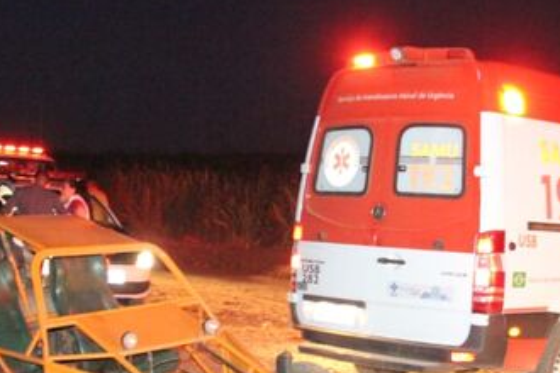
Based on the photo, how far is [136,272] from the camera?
1267 centimetres

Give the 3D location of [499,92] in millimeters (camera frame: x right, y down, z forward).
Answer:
(1585, -679, 7552)

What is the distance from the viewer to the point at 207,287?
1672cm

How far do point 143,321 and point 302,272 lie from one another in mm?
2221

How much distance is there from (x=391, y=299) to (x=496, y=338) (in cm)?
85

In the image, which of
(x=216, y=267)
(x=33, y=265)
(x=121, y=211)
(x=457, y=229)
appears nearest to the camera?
(x=33, y=265)

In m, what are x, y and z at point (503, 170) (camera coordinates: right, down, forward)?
(1.58, -0.11, 7.44)

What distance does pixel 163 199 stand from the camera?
89.2 ft

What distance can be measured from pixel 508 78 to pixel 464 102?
41cm

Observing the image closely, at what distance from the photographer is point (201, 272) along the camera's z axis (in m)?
19.4

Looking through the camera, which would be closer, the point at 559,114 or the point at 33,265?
the point at 33,265

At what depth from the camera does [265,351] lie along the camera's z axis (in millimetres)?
10582

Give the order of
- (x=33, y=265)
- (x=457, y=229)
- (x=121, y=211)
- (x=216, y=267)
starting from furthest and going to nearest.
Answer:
(x=121, y=211) > (x=216, y=267) > (x=457, y=229) > (x=33, y=265)

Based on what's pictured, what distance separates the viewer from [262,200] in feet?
85.5

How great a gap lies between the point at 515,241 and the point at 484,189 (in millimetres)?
462

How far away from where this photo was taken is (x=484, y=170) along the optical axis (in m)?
7.38

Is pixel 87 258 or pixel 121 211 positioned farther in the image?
pixel 121 211

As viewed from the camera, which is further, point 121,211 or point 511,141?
point 121,211

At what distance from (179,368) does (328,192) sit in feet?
7.39

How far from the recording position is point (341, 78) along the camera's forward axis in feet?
28.4

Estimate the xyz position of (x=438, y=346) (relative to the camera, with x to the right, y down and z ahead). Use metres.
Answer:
(1.12, 1.13, 7.48)

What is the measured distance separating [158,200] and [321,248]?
1903 centimetres

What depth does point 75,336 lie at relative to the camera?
681 centimetres
